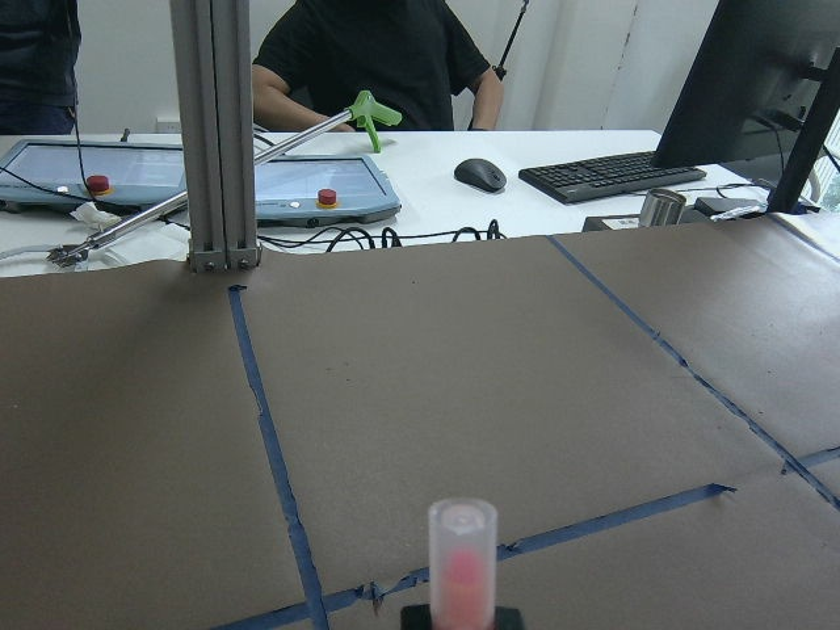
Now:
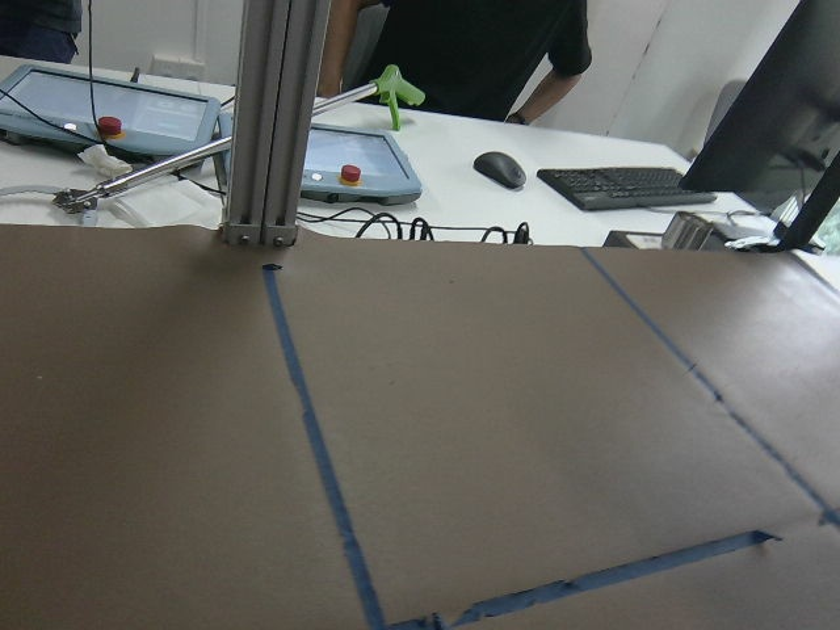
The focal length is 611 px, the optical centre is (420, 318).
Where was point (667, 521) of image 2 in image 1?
[617, 482]
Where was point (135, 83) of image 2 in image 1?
[124, 142]
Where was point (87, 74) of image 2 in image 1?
[75, 140]
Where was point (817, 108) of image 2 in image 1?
[780, 67]
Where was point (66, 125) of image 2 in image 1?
[58, 188]
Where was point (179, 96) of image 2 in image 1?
[164, 148]
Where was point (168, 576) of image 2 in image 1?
[124, 568]
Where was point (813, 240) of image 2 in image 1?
[802, 201]
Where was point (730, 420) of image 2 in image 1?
[694, 382]
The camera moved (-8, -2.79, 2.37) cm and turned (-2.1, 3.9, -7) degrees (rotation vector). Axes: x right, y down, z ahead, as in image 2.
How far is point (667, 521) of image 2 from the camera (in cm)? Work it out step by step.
In image 1: (617, 482)
Lens distortion: small
With the camera's turn undone = (617, 482) rotated by (2.1, -3.9, 7) degrees = (551, 475)
Parallax in x = 551 − 667 = -116 px
Pixels from centre = 551 − 420 = 131 px
Depth = (focal length × move right − pixels from centre × move ahead) / parallax = (611 × (-8) − 131 × 2.37) / (-116) = (-4888 − 310.47) / (-116) = -5198.47 / (-116) = 44.8 cm
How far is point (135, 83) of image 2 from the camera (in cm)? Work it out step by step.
In image 1: (124, 142)
Lens distortion: small
With the camera's turn undone = (124, 142) rotated by (2.1, -3.9, 7) degrees = (93, 72)
Parallax in x = 93 − 135 = -42 px
Pixels from centre = 93 − 420 = -327 px
Depth = (focal length × move right − pixels from centre × move ahead) / parallax = (611 × (-8) − (-327) × 2.37) / (-42) = (-4888 − (-774.99)) / (-42) = -4113.01 / (-42) = 97.9 cm
